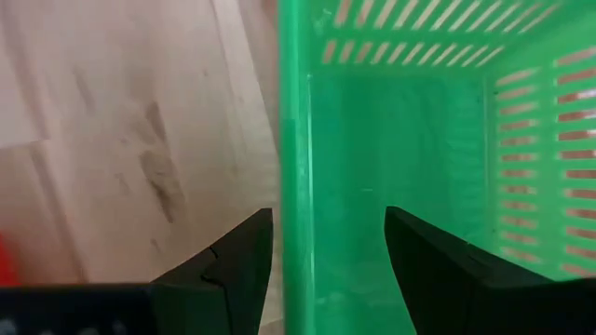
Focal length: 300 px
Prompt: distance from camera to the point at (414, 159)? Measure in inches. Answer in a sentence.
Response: Looking through the camera, the point at (414, 159) is about 5.9 in away.

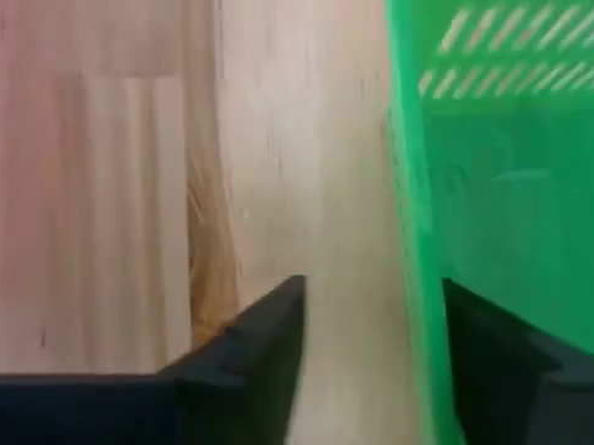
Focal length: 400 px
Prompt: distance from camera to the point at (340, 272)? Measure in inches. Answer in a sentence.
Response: Looking through the camera, the point at (340, 272) is about 4.9 in away.

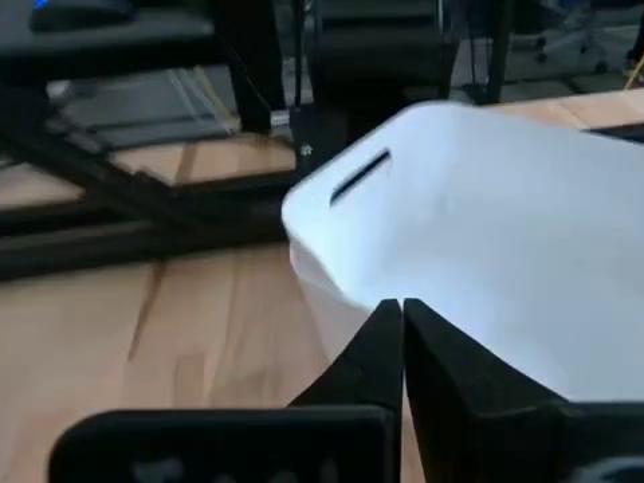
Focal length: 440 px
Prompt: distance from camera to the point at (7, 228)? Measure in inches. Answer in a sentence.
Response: Looking through the camera, the point at (7, 228) is about 13.2 in away.

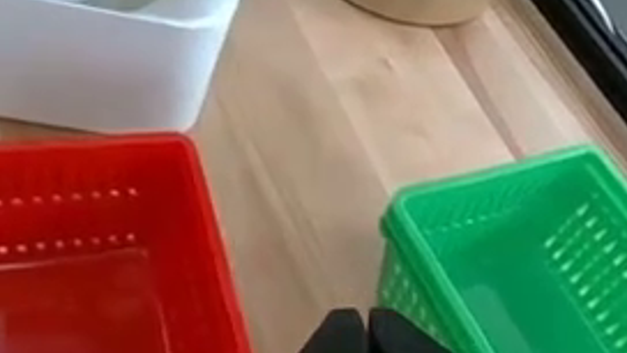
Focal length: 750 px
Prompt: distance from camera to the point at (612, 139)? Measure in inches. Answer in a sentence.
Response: Looking through the camera, the point at (612, 139) is about 18.3 in away.

